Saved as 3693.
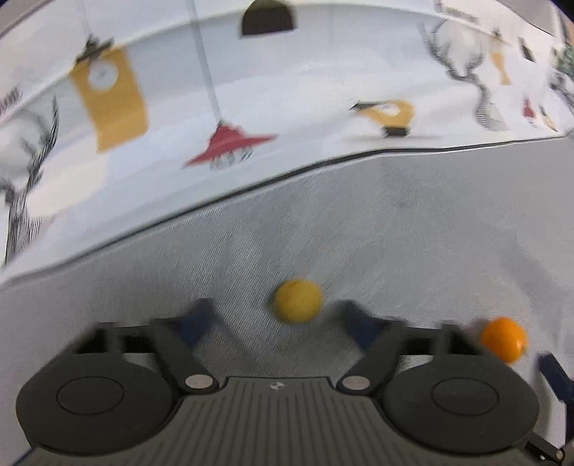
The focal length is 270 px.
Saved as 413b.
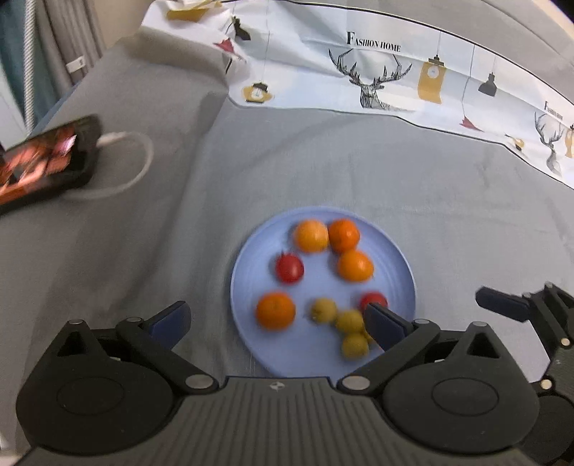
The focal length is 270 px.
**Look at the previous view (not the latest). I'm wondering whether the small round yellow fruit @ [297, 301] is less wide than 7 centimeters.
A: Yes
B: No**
A: Yes

